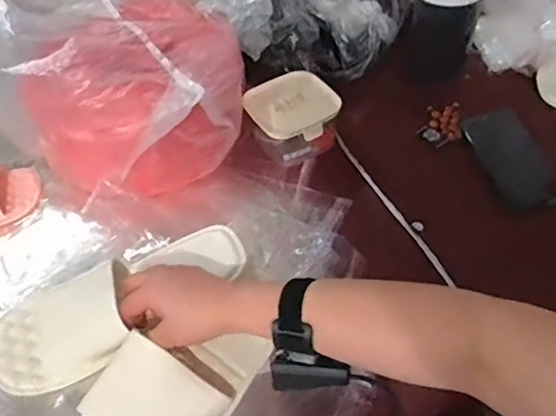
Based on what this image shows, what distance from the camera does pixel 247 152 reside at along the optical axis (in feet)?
2.553

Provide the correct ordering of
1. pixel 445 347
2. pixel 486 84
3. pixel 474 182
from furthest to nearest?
1. pixel 486 84
2. pixel 474 182
3. pixel 445 347

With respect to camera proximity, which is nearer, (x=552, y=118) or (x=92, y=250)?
(x=92, y=250)

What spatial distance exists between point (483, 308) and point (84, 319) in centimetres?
39.6

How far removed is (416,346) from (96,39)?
0.562m

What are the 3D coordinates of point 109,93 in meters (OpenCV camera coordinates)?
(-0.196, -0.133, 0.653)

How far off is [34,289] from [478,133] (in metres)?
0.604

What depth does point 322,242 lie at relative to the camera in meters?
0.636

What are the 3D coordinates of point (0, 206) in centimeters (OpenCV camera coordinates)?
(-35.3, -0.2, 70.7)

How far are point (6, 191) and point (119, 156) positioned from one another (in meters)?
0.186

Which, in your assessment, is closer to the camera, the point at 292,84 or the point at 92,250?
the point at 92,250

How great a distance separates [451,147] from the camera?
77.2 centimetres

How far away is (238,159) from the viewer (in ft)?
2.531

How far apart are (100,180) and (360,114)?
1.227ft

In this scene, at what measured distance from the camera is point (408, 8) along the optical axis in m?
0.861

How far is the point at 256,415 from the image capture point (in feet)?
1.726

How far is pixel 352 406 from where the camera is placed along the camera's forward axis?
1.708 feet

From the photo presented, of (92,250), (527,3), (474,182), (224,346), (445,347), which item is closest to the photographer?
(445,347)

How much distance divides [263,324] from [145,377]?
0.415 ft

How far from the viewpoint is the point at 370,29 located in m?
0.848

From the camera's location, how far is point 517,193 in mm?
708

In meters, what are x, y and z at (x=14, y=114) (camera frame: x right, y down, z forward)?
(-0.330, -0.116, 0.699)

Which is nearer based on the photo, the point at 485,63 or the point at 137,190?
the point at 137,190
